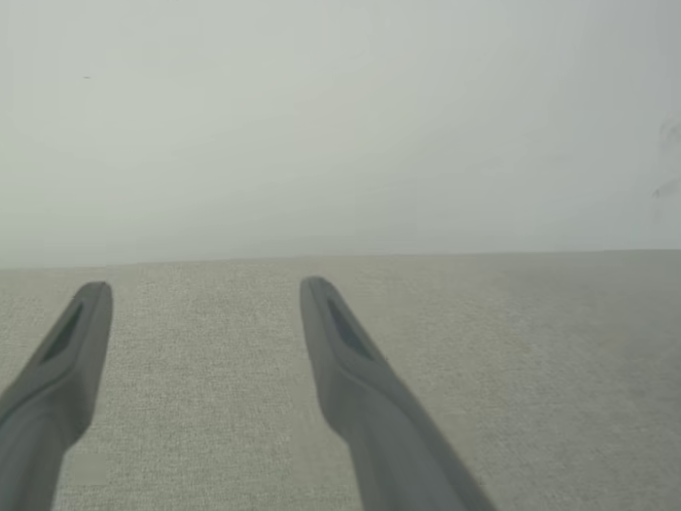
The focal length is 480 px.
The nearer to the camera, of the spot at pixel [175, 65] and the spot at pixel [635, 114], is the spot at pixel [175, 65].
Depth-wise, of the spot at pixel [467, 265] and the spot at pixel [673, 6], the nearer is the spot at pixel [467, 265].
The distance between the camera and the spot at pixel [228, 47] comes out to 56.1 cm.
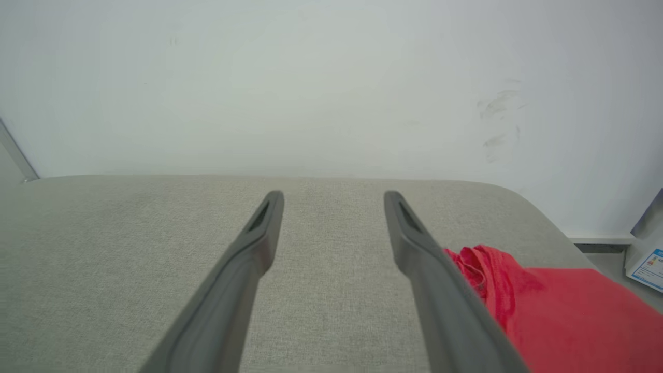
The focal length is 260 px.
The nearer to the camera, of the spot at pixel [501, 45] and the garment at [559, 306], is the garment at [559, 306].
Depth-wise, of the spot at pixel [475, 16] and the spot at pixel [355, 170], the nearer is the spot at pixel [475, 16].
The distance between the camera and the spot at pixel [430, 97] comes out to 58.6 cm.
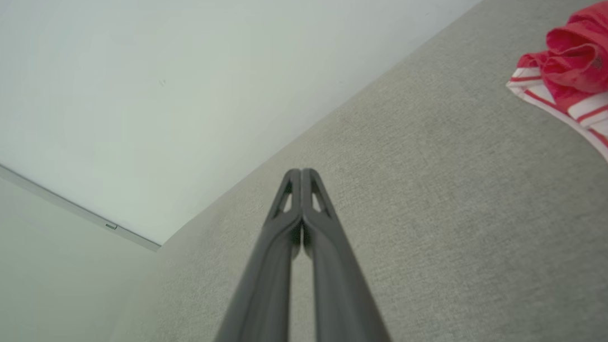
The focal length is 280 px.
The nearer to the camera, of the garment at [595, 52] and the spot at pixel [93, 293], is the garment at [595, 52].
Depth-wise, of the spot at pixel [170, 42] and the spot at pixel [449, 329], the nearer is the spot at pixel [449, 329].
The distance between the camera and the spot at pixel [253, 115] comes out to 68.7 cm.
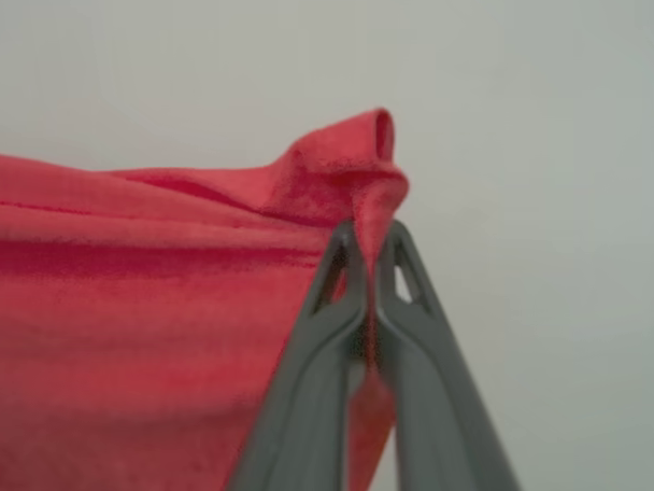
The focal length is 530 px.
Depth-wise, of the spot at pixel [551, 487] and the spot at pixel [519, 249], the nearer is the spot at pixel [519, 249].
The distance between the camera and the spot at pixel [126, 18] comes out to 37.1 cm.
